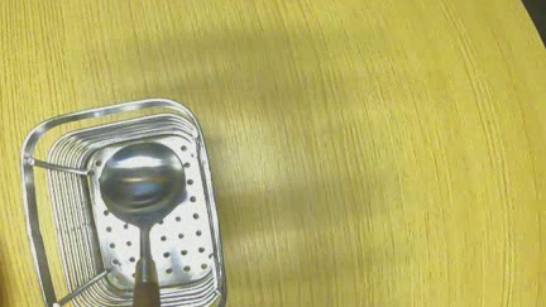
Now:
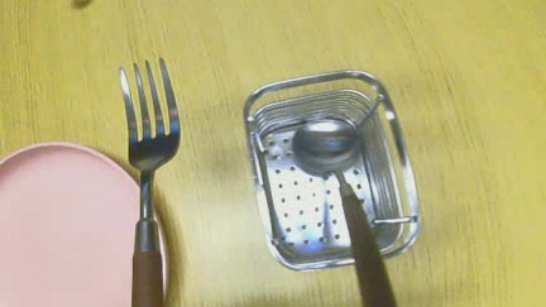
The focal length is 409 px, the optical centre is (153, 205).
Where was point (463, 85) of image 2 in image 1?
[344, 94]
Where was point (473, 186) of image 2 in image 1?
[340, 213]
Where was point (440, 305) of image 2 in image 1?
out of view
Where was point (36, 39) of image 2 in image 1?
out of view
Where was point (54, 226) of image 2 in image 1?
out of view
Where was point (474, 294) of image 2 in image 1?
out of view
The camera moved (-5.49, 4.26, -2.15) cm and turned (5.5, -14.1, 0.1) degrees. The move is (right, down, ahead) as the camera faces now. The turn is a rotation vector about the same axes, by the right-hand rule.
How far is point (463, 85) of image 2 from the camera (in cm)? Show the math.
Match in image 1: (344, 94)
Lens distortion: too large to triangulate
Depth ≈ 22.9 cm
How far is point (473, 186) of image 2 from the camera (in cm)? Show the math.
Match in image 1: (340, 213)
Lens distortion: too large to triangulate
Depth ≈ 22.5 cm
